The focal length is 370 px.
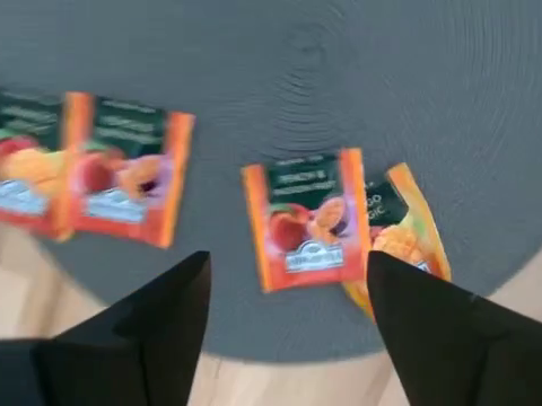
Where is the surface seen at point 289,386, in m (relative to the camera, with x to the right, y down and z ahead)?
(0.012, 0.118, 0.233)

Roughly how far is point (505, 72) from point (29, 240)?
29.5cm

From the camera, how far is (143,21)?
19.5 cm

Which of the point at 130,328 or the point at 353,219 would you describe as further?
the point at 353,219

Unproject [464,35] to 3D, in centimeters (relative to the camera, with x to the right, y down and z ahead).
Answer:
(11.1, -9.6, 21.3)

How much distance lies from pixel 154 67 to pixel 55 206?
9.4 cm

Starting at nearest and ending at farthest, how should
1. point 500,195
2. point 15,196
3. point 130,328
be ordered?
point 130,328, point 15,196, point 500,195

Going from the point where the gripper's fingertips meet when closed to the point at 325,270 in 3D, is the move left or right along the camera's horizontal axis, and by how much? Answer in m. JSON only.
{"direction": "right", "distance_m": 0.026}

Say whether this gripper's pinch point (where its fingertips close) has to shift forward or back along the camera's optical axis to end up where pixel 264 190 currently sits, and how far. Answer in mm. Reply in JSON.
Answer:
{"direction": "forward", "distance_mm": 102}

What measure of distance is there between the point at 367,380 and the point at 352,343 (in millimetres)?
30

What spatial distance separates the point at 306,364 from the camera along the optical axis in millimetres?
232

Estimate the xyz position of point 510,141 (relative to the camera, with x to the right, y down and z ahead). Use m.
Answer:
(0.145, -0.037, 0.224)

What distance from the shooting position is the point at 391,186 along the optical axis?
218 mm

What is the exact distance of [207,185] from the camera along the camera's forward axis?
0.686 ft

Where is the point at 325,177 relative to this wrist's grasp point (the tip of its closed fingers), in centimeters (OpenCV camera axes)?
(2.5, -3.5, 10.4)

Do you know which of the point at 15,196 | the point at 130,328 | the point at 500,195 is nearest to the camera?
the point at 130,328

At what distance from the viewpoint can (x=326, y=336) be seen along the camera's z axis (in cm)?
22.9

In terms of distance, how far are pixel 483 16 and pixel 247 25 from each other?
0.135m

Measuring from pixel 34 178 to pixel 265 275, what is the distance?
14.0 cm

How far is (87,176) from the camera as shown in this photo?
0.197m

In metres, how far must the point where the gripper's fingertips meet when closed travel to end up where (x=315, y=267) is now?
0.112

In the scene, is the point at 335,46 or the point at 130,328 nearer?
the point at 130,328

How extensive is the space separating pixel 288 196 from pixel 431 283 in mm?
137

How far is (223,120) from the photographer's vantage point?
206mm

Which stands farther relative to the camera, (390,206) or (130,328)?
(390,206)

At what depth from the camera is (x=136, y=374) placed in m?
0.055

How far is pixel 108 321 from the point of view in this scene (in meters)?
0.064
